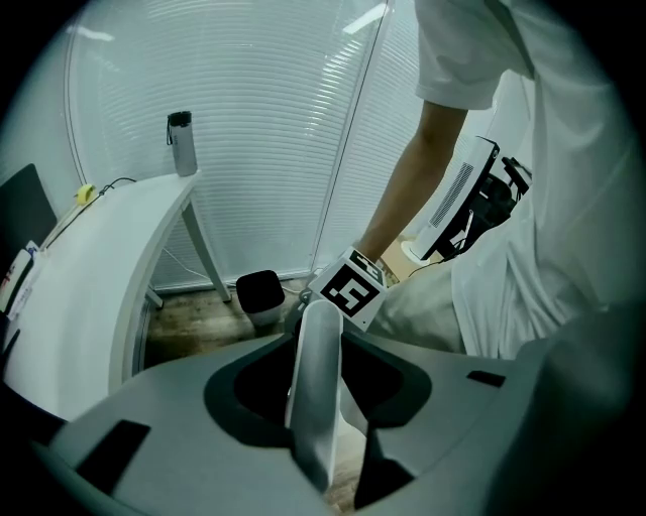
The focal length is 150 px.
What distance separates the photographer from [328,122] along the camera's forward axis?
0.486m

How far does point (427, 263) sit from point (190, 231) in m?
1.354

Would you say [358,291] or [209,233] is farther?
[209,233]

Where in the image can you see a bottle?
[182, 142]

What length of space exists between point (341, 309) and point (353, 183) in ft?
2.418

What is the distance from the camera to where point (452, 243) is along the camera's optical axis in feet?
3.675

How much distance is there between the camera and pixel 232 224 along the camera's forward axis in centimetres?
67.1

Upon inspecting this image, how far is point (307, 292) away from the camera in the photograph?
0.215m

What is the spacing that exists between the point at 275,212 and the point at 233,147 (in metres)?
0.341

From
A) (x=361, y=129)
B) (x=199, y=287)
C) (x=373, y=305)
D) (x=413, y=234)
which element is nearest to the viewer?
(x=373, y=305)

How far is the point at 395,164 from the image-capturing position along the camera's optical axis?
72.2 cm

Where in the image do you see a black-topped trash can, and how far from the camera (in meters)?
(259, 295), 0.846 meters

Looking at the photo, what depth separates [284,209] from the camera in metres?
0.720

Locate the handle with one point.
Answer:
[315,353]

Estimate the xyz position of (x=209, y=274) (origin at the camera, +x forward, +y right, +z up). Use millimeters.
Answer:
(655, -560, -79)

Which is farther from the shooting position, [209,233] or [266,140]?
[209,233]

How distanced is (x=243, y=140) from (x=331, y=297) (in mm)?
625

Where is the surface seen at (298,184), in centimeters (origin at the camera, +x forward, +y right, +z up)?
(65.3, -10.9, 34.1)

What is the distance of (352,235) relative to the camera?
40.87 inches

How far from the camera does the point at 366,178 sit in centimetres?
74.2
